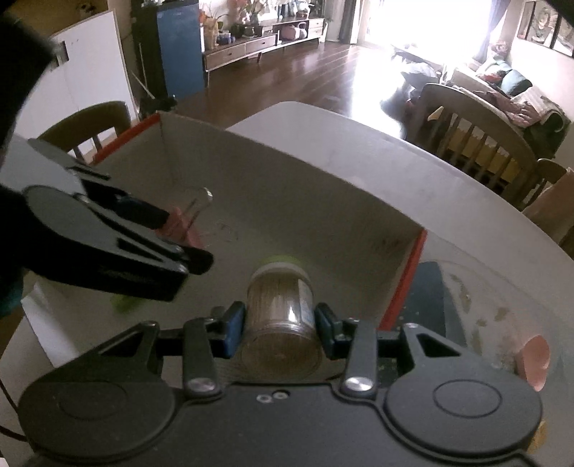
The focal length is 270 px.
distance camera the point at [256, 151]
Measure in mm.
213 mm
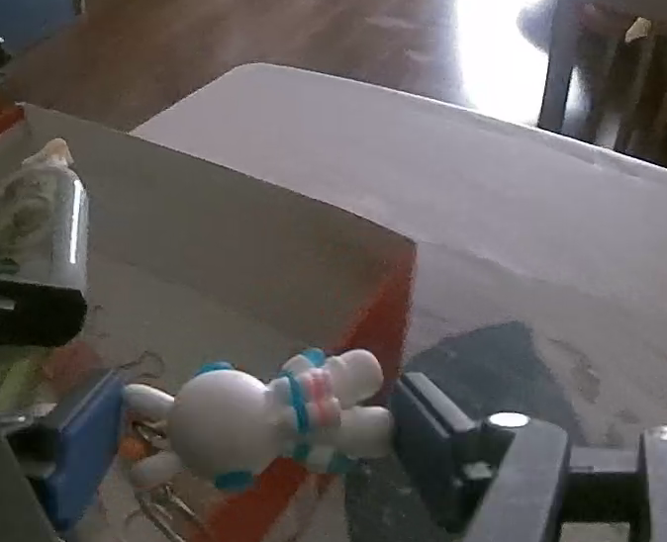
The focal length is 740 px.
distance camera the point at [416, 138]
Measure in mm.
613 mm
